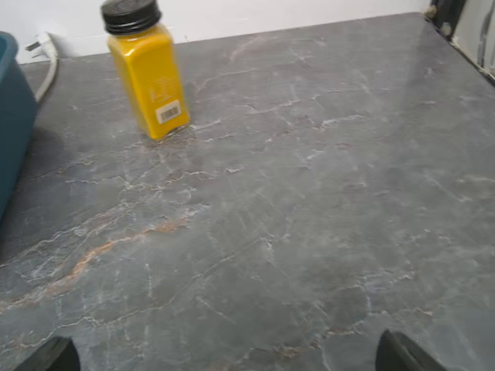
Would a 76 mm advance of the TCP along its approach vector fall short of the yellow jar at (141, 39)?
yep
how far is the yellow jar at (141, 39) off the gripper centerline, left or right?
It comes to 2.5 in left.
